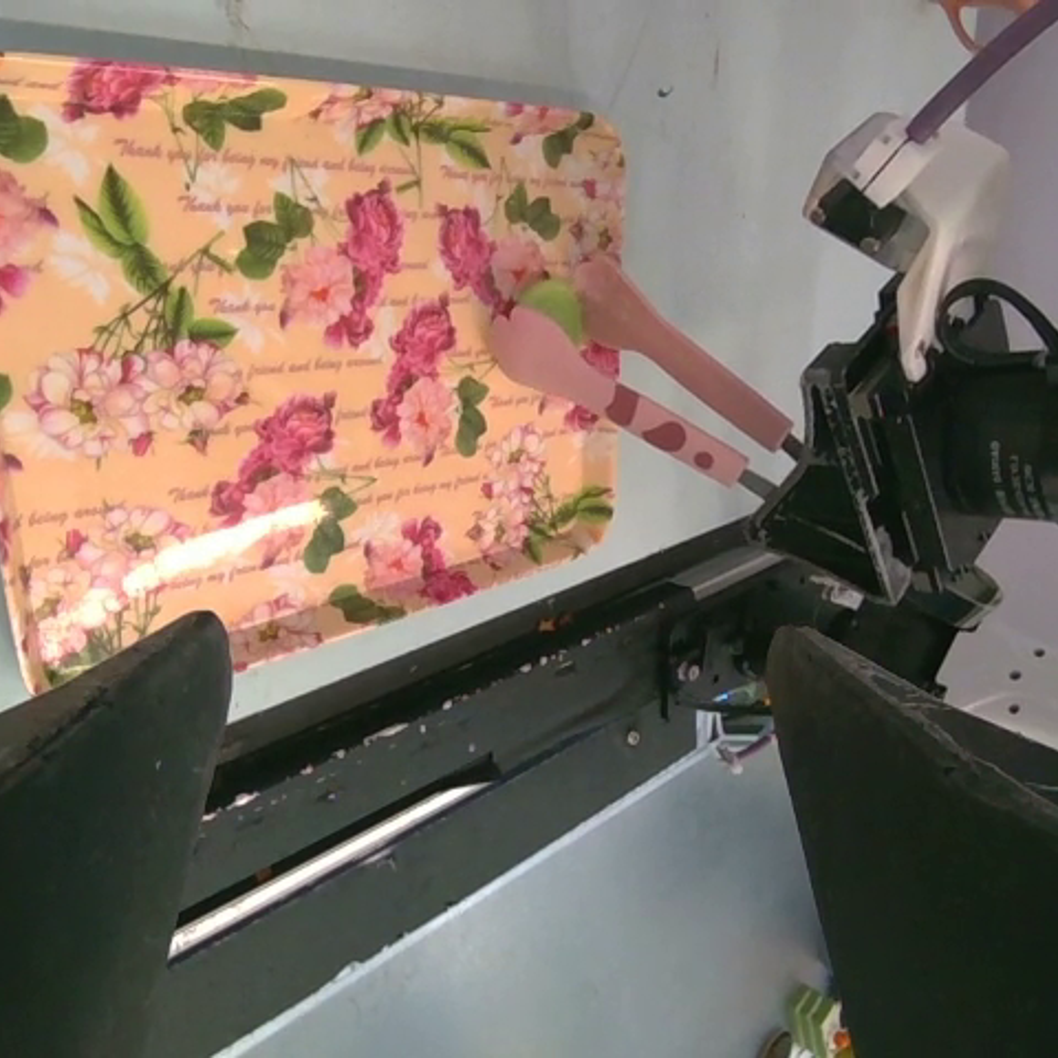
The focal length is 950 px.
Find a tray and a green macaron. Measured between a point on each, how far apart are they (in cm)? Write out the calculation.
Tray: pixel (137, 331), depth ≈ 32.3 cm
Green macaron: pixel (556, 309), depth ≈ 43.7 cm
Difference across the image ≈ 15.3 cm
Depth difference = 43.7 - 32.3 = 11.4 cm
Total distance = √(difference across the image² + depth difference²) = √(15.3² + 11.4²) = 19.1 cm
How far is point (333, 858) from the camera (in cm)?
44.0
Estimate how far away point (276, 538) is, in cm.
37.9
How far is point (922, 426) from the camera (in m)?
0.306
